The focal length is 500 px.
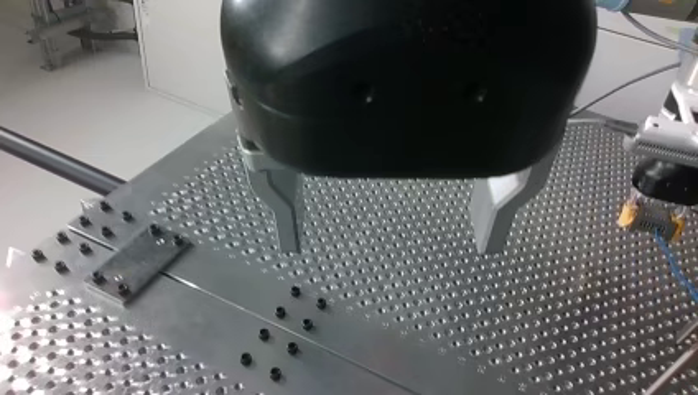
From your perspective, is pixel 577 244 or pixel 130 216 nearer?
pixel 130 216

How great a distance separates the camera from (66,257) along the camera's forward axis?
0.504 m

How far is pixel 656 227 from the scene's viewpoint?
24.17 inches

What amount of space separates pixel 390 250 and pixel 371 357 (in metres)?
0.147

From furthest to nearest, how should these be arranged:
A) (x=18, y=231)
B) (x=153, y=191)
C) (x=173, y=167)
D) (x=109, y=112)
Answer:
(x=109, y=112) > (x=18, y=231) > (x=173, y=167) > (x=153, y=191)

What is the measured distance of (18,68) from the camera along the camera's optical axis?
205.4cm

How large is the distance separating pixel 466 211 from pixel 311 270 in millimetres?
237

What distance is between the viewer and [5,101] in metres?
1.877

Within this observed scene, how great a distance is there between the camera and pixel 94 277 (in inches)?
19.02

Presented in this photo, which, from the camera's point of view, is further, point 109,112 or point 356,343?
point 109,112

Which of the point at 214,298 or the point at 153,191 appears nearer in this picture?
the point at 214,298

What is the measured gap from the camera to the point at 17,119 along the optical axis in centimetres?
181.0

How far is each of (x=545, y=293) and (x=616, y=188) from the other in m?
0.290

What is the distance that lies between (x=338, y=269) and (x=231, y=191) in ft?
0.575

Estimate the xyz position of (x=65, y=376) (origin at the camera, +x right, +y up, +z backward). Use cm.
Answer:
(-23.9, -13.4, -41.3)

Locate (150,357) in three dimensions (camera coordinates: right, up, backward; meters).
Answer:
(-0.177, -0.126, -0.436)

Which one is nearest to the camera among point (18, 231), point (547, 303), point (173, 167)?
point (547, 303)

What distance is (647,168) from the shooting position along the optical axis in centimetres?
56.9

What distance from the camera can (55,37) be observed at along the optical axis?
2067 millimetres

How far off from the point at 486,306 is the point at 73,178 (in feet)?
1.787

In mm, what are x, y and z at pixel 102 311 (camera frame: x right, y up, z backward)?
(-233, -91, -464)

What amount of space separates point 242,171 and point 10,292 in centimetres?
28.5

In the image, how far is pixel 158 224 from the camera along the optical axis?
0.556 m
